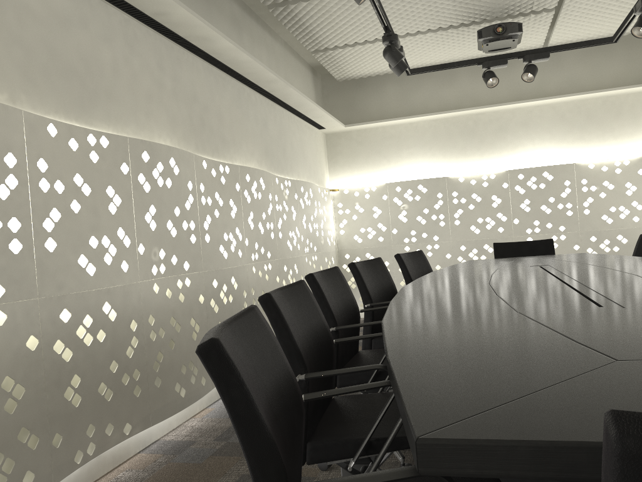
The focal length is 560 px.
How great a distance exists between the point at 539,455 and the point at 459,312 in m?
0.93

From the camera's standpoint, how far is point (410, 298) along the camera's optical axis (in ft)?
6.25

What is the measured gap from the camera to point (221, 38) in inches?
120

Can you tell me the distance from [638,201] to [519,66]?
5.63 ft

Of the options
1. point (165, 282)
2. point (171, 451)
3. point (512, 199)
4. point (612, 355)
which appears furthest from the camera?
point (512, 199)

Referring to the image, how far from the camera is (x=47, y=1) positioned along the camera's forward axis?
2154 millimetres

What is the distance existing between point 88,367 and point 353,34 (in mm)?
3360

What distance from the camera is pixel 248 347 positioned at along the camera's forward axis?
1.01 meters

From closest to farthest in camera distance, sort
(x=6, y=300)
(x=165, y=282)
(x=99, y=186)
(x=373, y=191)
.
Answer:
(x=6, y=300), (x=99, y=186), (x=165, y=282), (x=373, y=191)

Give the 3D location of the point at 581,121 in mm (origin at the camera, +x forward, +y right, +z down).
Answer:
(5371, 2517, -1154)

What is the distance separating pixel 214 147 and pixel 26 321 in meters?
1.82

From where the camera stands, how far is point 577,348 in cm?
97

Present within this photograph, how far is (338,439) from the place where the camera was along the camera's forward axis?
1.40 m

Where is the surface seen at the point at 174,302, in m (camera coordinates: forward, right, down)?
(2.78, -0.73, 0.31)

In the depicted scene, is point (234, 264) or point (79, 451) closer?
point (79, 451)

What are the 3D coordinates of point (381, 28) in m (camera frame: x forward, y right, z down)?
(4.35, 0.47, -1.66)

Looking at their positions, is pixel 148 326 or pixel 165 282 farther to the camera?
pixel 165 282

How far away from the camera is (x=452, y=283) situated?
229 centimetres

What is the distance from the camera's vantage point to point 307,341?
161cm

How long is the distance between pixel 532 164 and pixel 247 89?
3021mm

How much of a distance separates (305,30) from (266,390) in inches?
149

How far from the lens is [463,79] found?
566 centimetres

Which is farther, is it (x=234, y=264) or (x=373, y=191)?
(x=373, y=191)
